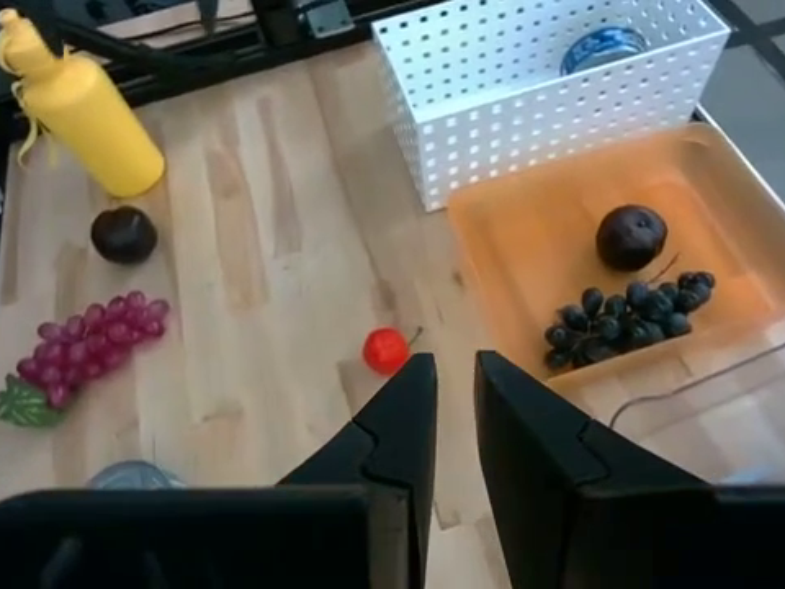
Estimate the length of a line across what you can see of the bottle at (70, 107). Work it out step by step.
Actual size ≈ 8.0 cm
Opposite edges: (51, 135), (99, 65)
Apparent size = √((99 - 51)² + (135 - 65)²) = 85 px
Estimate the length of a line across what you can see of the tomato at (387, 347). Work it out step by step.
Actual size ≈ 3.7 cm
Opposite edges: (369, 366), (401, 334)
Apparent size = √((401 - 369)² + (366 - 334)²) = 45 px
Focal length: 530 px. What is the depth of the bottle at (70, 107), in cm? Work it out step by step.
Depth = focal length × actual size / apparent size = 530 × 8.0 / 85 = 49.9 cm
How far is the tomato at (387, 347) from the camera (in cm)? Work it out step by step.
Depth = focal length × actual size / apparent size = 530 × 3.7 / 45 = 43.6 cm
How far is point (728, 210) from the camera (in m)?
0.484
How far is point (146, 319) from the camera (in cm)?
47.5
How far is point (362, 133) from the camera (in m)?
0.596
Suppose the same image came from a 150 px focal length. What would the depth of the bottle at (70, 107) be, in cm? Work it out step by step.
Depth = focal length × actual size / apparent size = 150 × 8.0 / 85 = 14.1 cm
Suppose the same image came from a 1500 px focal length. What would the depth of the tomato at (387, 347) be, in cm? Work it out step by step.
Depth = focal length × actual size / apparent size = 1500 × 3.7 / 45 = 123.3 cm
